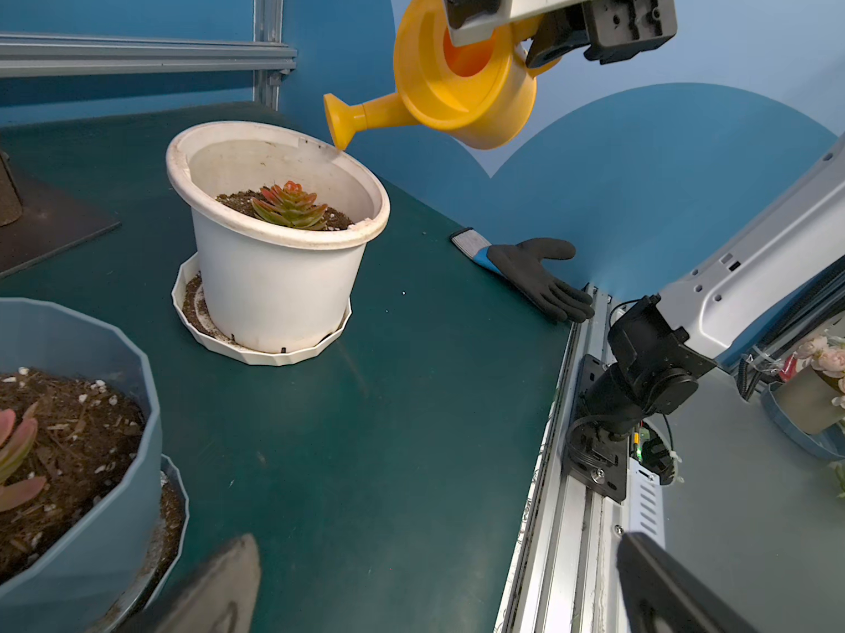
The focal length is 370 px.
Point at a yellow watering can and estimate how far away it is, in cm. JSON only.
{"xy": [467, 84], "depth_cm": 27.2}
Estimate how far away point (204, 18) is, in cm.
55.2
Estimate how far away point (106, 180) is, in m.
0.419
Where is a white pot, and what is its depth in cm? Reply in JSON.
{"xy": [270, 290], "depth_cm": 29.0}
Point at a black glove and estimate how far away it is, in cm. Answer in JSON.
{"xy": [535, 273], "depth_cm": 57.2}
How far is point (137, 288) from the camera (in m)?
0.344
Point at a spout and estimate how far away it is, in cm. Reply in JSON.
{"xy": [342, 122], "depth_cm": 32.7}
